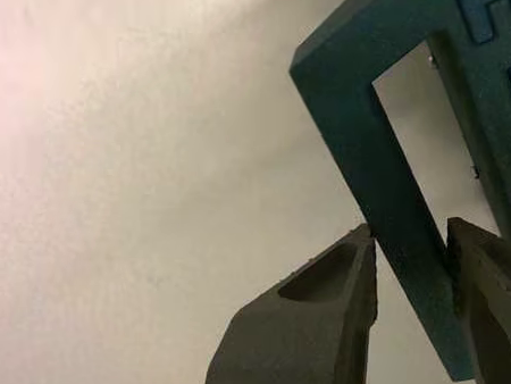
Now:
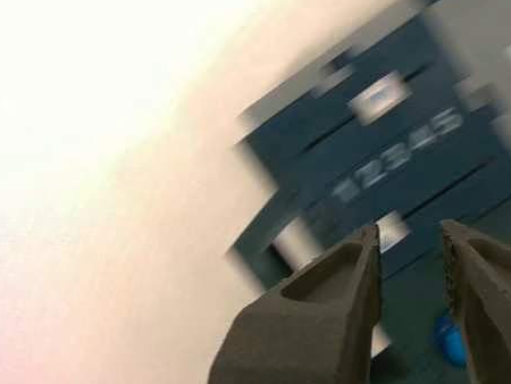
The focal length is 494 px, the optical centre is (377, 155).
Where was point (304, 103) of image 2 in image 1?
out of view
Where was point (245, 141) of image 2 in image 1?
out of view
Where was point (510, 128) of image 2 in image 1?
out of view
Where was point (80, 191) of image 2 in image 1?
out of view
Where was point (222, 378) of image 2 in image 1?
on the gripper
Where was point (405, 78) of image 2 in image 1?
out of view
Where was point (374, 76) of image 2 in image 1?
out of view
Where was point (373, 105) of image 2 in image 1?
out of view
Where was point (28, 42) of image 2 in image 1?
out of view
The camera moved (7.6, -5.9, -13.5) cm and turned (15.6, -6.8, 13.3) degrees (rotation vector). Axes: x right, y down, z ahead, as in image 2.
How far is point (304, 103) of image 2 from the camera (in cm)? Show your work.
Match in image 1: out of view, so can't triangulate
Depth: about 23.7 cm
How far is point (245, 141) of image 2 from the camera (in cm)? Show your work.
Match in image 1: out of view, so can't triangulate
Depth: about 23.9 cm
